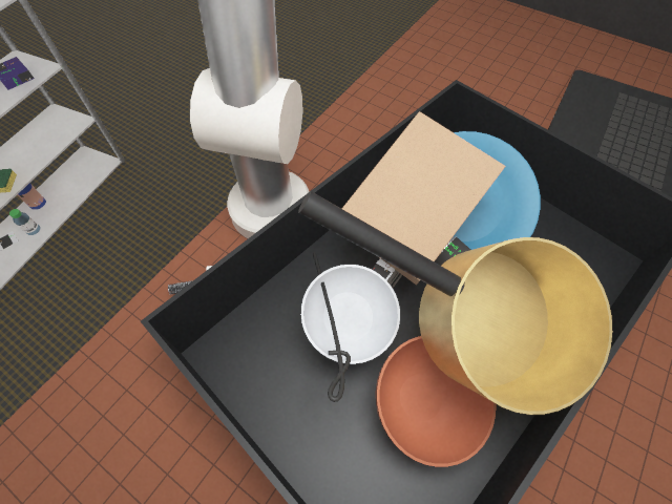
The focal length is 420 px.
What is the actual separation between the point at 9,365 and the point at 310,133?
1.114 m

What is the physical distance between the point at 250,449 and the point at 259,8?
1.425 feet

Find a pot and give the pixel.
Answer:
(502, 314)

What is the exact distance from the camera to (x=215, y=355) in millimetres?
571

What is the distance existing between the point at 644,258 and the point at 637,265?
0.54 inches

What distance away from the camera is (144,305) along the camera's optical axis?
614mm

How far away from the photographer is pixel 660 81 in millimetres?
875

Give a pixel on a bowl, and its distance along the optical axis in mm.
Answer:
(429, 408), 526 mm

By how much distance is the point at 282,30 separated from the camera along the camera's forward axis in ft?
6.723

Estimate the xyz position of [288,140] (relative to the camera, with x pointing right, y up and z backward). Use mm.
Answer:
(-60, 141, -526)

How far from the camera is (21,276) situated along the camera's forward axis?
134.3 centimetres

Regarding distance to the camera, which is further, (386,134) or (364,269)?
(386,134)

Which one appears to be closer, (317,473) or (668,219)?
(317,473)

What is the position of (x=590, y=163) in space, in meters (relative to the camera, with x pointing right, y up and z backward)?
(0.371, 0.129, -0.608)

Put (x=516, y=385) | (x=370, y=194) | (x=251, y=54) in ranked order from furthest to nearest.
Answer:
(x=370, y=194)
(x=516, y=385)
(x=251, y=54)

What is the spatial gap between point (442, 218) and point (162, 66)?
1.849 m

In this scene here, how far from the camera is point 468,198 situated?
0.527 metres

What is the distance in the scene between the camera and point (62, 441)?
1.699 ft

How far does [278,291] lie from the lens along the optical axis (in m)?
0.621
